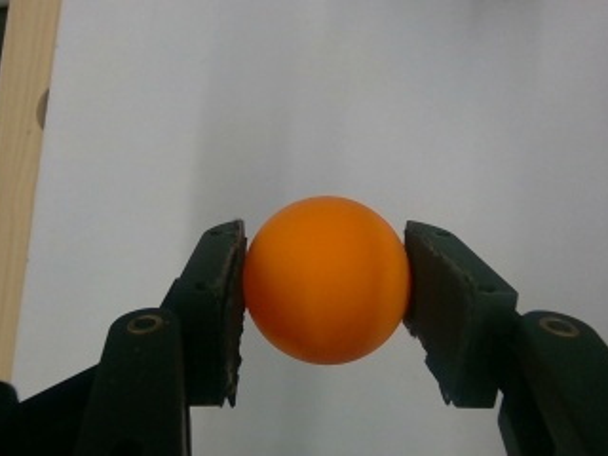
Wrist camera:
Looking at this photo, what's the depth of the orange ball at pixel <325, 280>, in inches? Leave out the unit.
2.9
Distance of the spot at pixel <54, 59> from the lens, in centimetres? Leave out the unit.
37.5
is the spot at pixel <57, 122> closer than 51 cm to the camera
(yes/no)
Yes
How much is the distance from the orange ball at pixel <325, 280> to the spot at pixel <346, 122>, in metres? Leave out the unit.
0.239
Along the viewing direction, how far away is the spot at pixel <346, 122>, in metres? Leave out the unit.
0.296
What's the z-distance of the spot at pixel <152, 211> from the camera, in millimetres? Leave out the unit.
329
